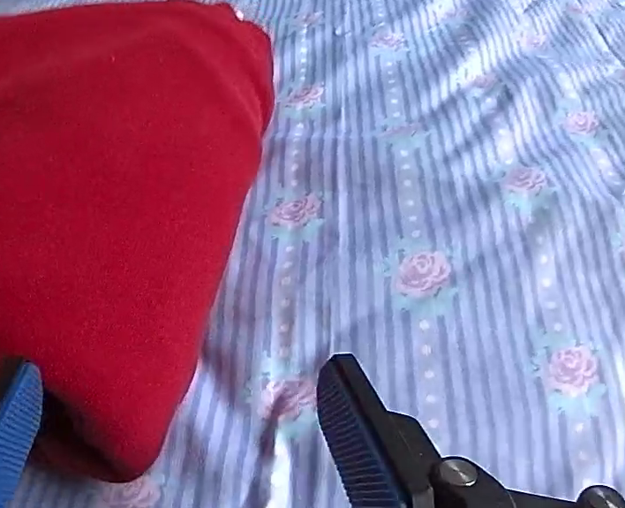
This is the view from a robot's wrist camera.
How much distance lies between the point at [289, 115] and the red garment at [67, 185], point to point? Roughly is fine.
Approx. 0.15 meters

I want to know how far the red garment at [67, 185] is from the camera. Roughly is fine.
Approx. 0.15 meters

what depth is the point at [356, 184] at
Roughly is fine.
Approx. 0.24 meters

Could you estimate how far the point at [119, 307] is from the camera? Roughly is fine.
Approx. 0.14 meters

